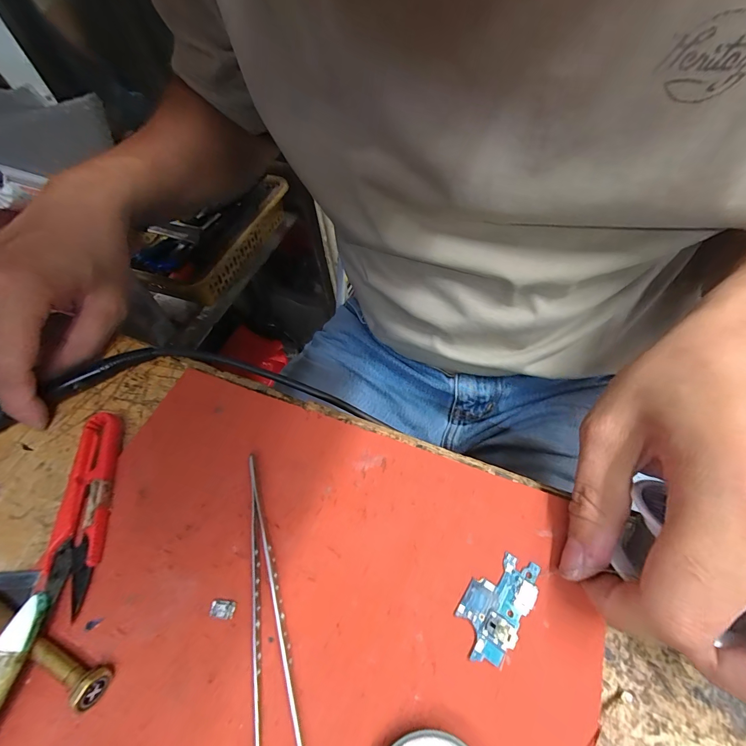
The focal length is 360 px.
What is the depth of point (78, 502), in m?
0.182
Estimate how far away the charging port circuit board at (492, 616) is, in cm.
15.5
